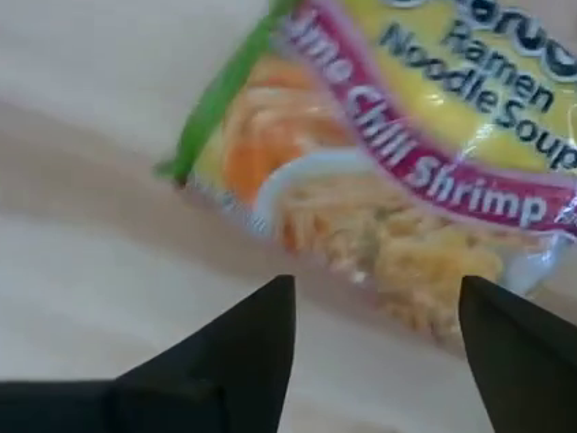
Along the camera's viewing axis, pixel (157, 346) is 20.6 centimetres out.
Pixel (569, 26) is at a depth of 15.0 centimetres.
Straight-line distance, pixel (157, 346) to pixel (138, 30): 13.3 centimetres.
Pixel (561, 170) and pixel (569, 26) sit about 6.6 centimetres from each other.
